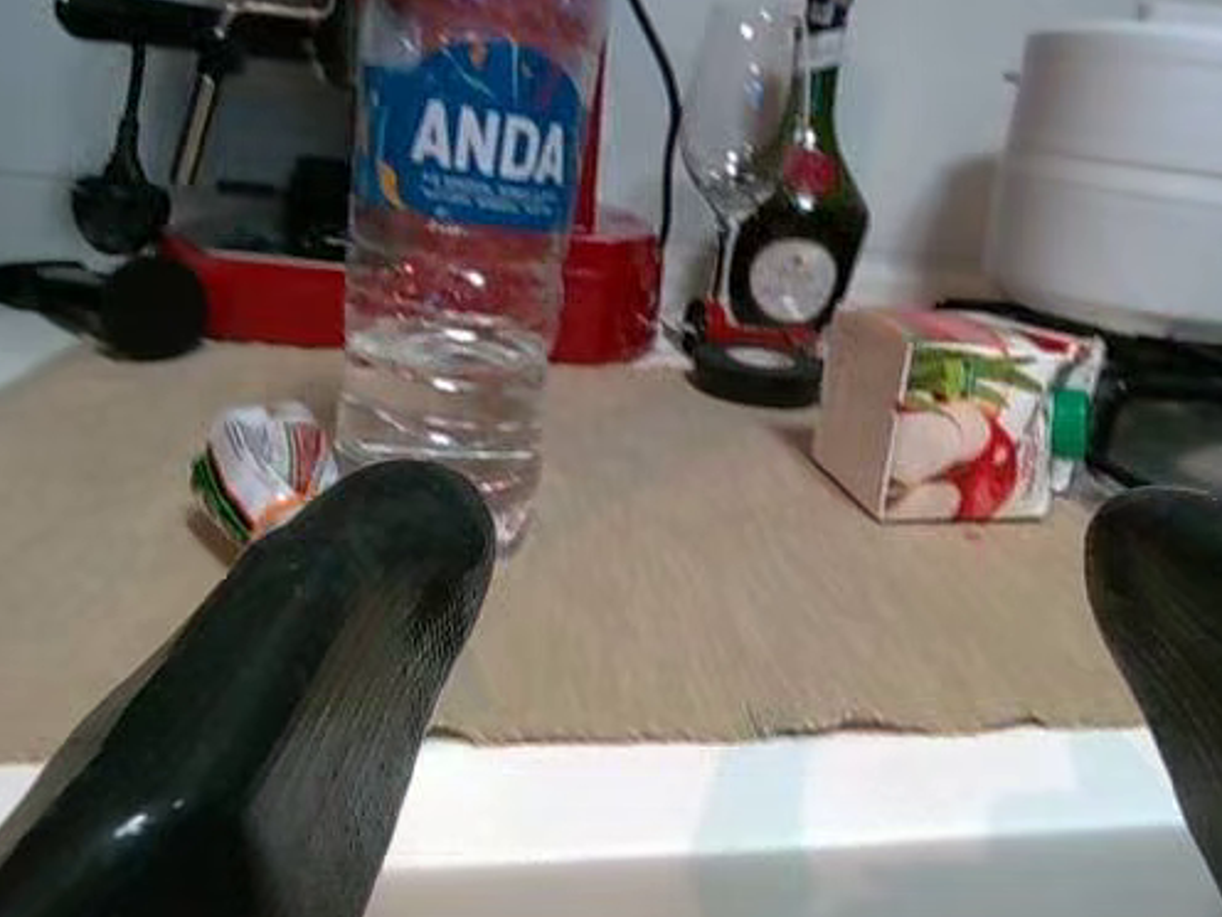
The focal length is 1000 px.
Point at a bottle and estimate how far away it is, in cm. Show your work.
Pixel: (484, 28)
Opposite edges: (354, 179), (576, 192)
Size in pixels = sqrt((576 - 354)^2 + (192 - 179)^2) = 222 px
True size ≈ 5.7 cm
Depth = focal length * true size / size in pixels = 1000 * 5.7 / 222 = 25.7 cm
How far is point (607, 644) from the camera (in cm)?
26.1
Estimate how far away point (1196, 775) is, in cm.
8.5
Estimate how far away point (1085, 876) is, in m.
0.23
